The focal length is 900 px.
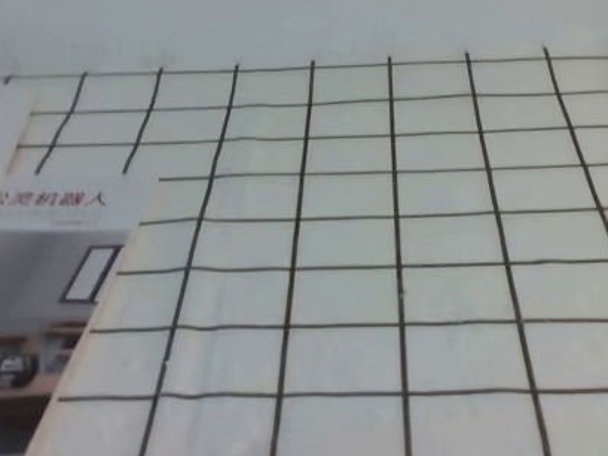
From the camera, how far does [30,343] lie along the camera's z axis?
0.376 m

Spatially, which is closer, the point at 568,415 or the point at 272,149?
the point at 568,415

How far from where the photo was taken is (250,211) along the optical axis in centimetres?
45.2

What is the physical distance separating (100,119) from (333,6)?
0.158m

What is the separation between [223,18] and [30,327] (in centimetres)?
26.1

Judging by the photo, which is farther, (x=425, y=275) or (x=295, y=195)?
(x=295, y=195)

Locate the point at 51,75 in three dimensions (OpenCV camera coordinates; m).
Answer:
(-0.161, -0.097, 0.590)

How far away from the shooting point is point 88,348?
1.235ft

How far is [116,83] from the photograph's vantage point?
1.884 feet

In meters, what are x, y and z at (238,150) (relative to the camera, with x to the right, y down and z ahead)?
(-0.036, -0.043, 0.501)

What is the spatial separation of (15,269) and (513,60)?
0.324 metres

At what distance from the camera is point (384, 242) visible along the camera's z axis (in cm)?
42.3

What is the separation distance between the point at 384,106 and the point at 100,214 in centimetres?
17.8

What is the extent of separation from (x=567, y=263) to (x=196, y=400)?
17.5 centimetres

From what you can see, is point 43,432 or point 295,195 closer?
point 43,432

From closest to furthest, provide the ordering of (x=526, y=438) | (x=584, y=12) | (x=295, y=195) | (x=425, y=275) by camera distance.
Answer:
(x=526, y=438), (x=425, y=275), (x=295, y=195), (x=584, y=12)

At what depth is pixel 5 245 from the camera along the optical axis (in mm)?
435

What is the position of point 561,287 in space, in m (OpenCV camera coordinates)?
(0.111, 0.026, 0.388)

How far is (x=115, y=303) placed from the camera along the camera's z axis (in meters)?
0.398

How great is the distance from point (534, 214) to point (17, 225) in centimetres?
25.2

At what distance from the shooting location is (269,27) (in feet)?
1.877

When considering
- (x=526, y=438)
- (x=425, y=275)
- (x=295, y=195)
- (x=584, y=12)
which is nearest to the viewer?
(x=526, y=438)

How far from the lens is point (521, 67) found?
555mm
